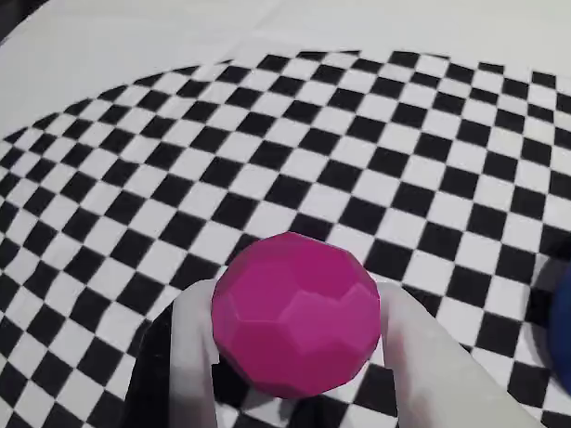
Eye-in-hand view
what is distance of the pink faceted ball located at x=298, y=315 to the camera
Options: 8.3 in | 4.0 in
4.0 in
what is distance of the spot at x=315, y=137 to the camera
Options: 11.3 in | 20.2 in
11.3 in
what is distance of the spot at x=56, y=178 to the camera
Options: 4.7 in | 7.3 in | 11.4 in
11.4 in
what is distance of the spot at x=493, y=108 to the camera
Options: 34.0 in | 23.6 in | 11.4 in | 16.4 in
11.4 in
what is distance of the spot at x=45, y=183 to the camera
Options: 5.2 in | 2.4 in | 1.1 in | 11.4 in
11.4 in
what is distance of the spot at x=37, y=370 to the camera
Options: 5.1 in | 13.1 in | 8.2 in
8.2 in
